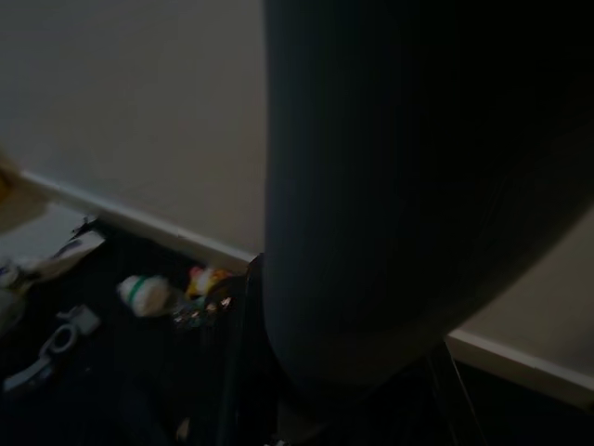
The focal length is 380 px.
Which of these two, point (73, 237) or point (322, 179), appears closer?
point (322, 179)

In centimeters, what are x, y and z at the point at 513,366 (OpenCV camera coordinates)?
(39.3, 26.0, 67.8)

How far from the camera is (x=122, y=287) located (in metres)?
0.827

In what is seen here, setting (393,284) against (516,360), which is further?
(516,360)

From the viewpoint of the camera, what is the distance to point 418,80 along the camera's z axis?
39 mm

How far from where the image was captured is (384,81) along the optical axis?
40mm

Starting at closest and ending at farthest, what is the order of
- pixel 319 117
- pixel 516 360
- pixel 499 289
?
pixel 319 117 < pixel 499 289 < pixel 516 360

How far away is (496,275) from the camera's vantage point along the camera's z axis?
0.189ft

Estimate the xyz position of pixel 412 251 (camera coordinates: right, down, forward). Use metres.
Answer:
(0.015, 0.004, 0.051)

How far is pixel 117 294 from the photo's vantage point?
2.825ft

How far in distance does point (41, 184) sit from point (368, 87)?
1.178 m

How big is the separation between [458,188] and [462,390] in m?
0.042

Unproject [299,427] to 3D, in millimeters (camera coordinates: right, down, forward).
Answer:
(0, 42, 76)

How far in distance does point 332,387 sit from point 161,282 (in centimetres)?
82.3

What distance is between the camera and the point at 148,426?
0.678 meters

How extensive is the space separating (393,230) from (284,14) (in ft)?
0.093

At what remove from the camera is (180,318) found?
2.640 feet

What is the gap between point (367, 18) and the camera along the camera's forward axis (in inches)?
1.45

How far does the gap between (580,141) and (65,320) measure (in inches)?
38.51

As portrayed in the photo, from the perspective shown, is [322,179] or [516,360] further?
[516,360]

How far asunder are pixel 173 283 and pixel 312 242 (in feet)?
2.878

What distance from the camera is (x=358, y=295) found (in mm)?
56

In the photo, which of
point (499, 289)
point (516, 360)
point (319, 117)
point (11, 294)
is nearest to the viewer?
point (319, 117)
